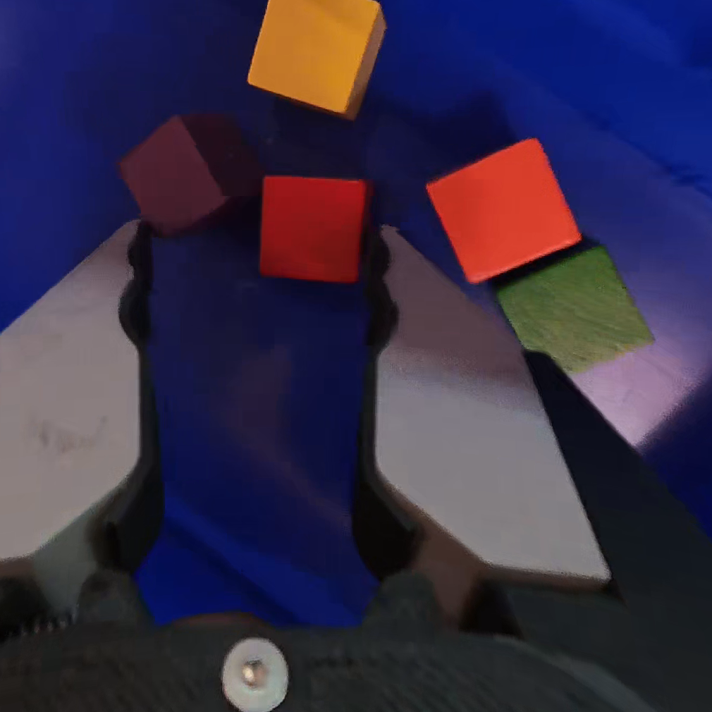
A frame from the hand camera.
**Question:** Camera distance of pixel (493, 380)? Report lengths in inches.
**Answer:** 3.6in.

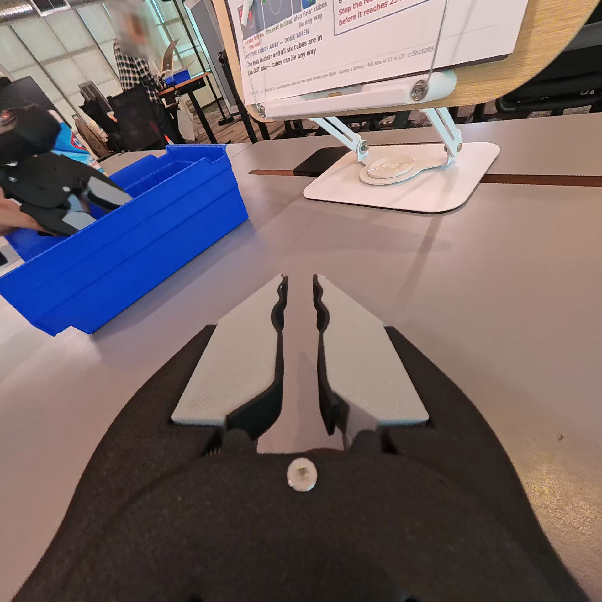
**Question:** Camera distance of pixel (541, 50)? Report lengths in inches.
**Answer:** 5.7in.

